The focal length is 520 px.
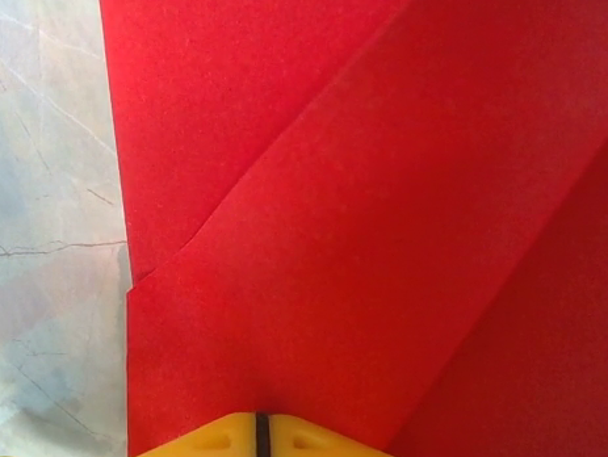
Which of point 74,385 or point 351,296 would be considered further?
point 74,385

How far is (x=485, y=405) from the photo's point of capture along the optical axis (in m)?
0.066

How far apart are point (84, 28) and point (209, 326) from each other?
0.053 meters

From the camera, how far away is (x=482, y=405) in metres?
0.066

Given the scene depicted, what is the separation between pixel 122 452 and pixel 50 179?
7.0cm

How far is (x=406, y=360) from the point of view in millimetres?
69

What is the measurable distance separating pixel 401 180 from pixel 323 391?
36 millimetres

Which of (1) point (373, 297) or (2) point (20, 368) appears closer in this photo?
(1) point (373, 297)

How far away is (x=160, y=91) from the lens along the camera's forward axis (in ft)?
0.249

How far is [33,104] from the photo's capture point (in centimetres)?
9.5

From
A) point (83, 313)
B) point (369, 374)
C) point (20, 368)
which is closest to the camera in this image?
point (369, 374)

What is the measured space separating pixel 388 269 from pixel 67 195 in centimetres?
6.8

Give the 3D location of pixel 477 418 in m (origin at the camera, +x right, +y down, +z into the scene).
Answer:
(0.022, 0.024, 0.067)

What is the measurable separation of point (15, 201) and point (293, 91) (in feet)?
0.257

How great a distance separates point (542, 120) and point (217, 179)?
4.3 centimetres

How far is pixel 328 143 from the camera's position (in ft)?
0.213

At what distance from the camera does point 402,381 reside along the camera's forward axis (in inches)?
2.77

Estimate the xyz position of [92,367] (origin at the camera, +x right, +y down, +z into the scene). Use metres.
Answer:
(-0.050, 0.033, 0.117)

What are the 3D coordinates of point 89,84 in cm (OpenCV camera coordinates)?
(-3.7, -2.5, 8.6)

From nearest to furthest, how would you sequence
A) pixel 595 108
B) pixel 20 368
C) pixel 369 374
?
pixel 595 108, pixel 369 374, pixel 20 368

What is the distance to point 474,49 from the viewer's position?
5.5cm

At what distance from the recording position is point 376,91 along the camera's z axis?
60 millimetres

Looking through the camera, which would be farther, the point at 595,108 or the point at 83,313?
the point at 83,313
